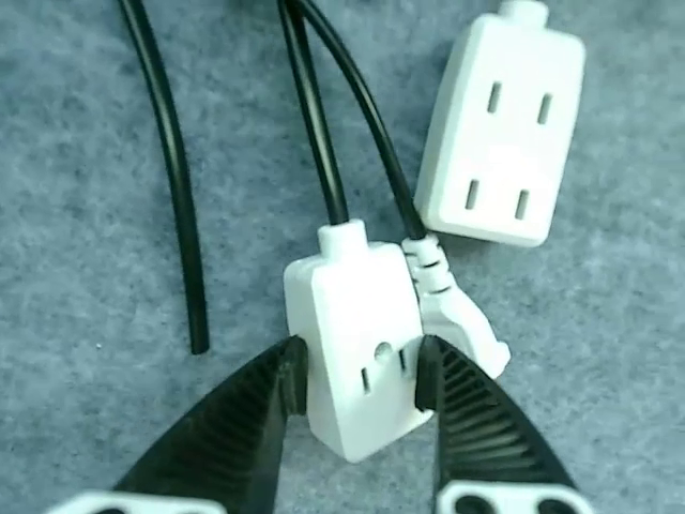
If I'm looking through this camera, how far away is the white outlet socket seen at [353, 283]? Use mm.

120

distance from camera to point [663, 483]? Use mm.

145

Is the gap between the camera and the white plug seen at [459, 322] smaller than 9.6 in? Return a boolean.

True

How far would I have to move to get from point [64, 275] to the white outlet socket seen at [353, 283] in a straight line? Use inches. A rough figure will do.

3

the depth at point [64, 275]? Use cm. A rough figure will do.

12

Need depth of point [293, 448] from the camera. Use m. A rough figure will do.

0.14

